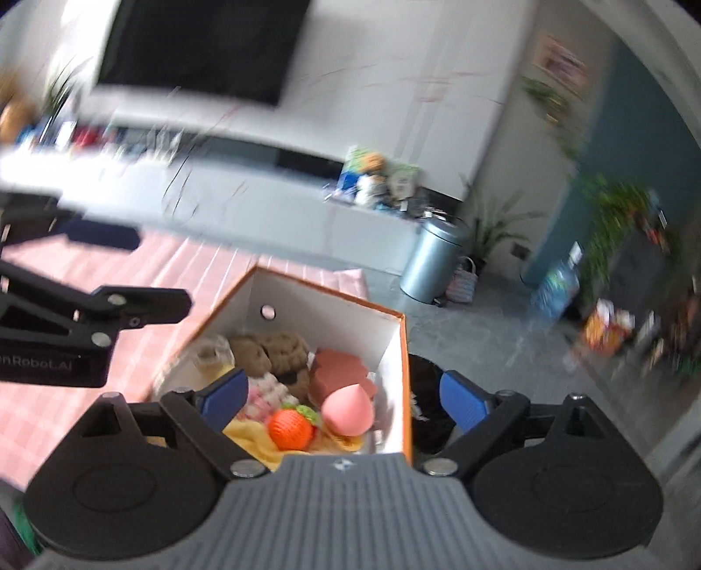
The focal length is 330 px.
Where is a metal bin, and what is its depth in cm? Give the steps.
Position in the image: (434, 258)
Endpoints: (418, 301), (449, 222)
Apparent size = sqrt((449 - 418)^2 + (301 - 222)^2) = 85 px
True size: about 43.4 cm
Depth = focal length * true size / apparent size = 330 * 43.4 / 85 = 168.5 cm
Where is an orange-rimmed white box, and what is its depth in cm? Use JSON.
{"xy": [401, 351], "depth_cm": 36.3}
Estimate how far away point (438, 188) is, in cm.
182.7
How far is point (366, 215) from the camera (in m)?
1.65
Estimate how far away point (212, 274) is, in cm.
55.4
